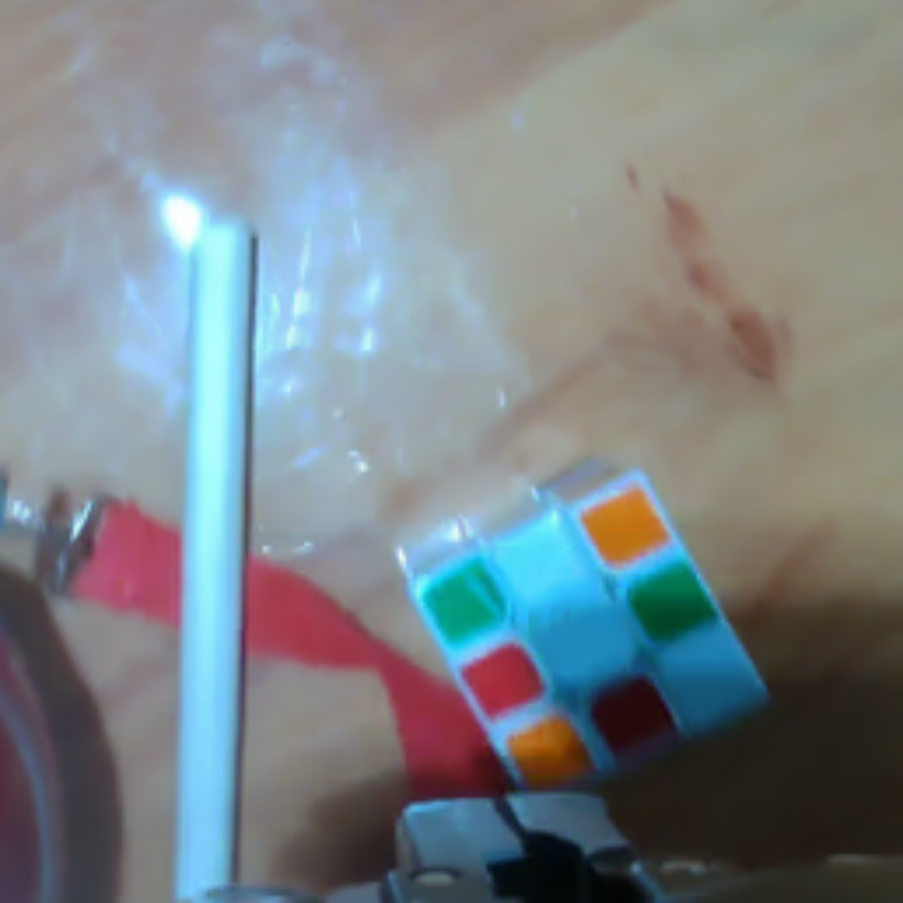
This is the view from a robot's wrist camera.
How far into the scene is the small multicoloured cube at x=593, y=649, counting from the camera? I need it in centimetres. 33.1
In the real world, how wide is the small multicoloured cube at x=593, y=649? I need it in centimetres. 5.3
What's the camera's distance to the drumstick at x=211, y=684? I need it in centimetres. 39.4
